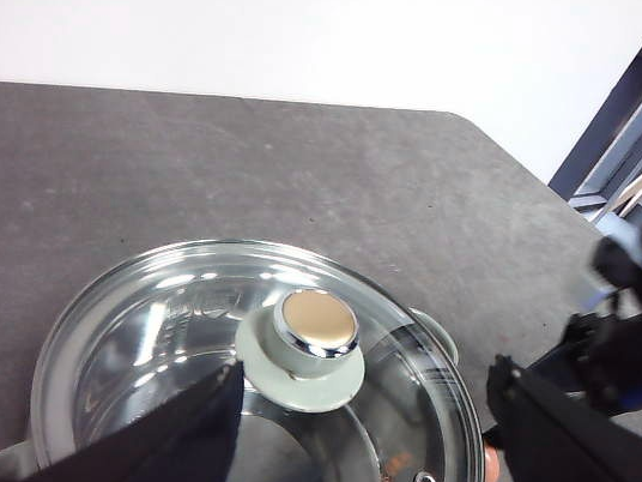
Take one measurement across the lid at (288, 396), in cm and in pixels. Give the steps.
True size: about 24.8 cm
Edges: (32, 396), (467, 396)
Size in pixels = 467 - 32 = 435 px
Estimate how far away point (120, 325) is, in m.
0.32
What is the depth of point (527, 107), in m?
1.25
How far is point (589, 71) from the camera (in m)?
1.28
